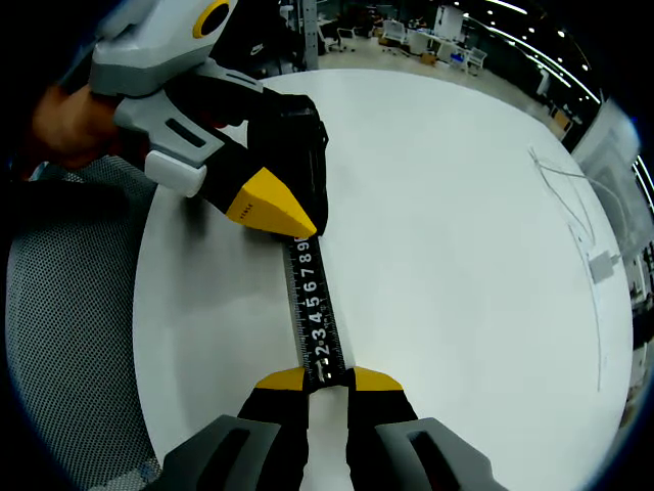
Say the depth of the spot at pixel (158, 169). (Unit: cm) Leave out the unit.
7.3
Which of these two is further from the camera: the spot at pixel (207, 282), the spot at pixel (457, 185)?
spot at pixel (457, 185)
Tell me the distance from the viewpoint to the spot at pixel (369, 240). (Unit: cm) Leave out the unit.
16.0
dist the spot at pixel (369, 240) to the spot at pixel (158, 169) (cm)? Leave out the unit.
14.4
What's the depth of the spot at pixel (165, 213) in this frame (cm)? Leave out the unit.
17.8
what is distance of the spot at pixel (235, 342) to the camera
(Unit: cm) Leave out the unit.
13.2
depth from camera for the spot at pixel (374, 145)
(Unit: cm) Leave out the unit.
20.3
